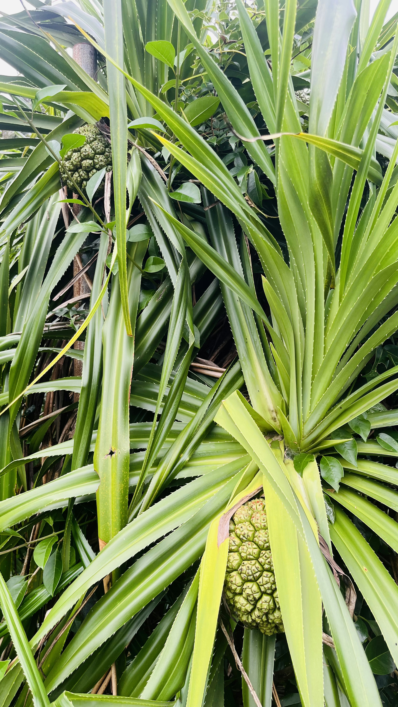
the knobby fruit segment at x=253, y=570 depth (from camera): 0.653 m
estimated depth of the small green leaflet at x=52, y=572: 0.768 m
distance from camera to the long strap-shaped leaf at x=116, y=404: 0.794 m
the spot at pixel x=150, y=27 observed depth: 0.981 m
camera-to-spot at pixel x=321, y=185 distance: 0.664 m
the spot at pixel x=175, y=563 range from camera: 0.681 m
